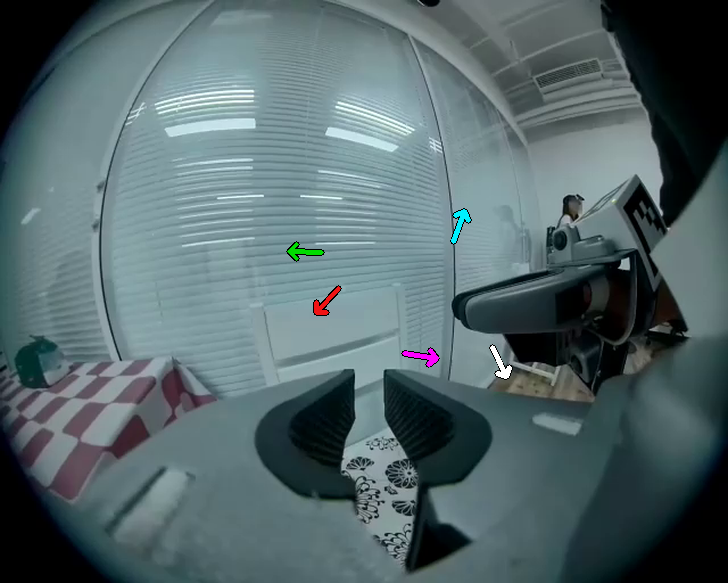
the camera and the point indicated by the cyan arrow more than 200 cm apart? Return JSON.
{"value": false}

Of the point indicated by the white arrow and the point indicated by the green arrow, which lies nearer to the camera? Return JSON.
{"value": "point indicated by the green arrow"}

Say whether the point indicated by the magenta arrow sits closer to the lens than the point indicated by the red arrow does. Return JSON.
{"value": false}

